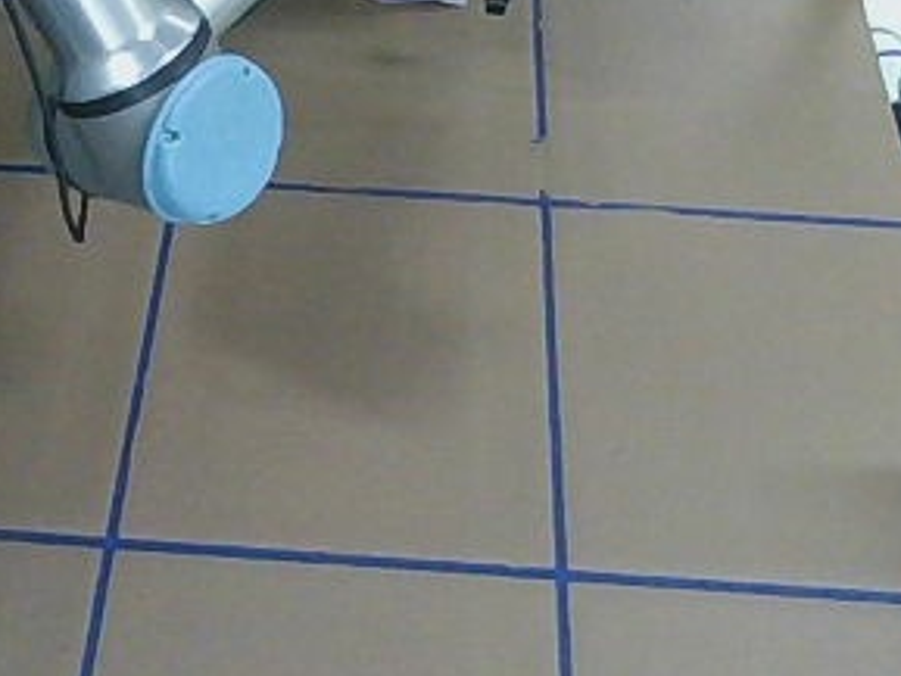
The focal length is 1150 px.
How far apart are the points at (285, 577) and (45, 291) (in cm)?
38.5
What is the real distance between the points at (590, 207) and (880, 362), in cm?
32.0
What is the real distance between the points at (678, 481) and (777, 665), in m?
0.171
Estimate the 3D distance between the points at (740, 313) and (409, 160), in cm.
37.9
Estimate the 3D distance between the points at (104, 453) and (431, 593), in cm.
32.6
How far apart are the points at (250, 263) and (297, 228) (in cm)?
6.5
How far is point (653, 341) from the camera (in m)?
1.143
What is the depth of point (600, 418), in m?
1.092
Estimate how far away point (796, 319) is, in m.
1.156
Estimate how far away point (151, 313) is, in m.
1.156
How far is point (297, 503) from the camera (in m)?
1.046
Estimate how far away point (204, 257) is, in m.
1.197
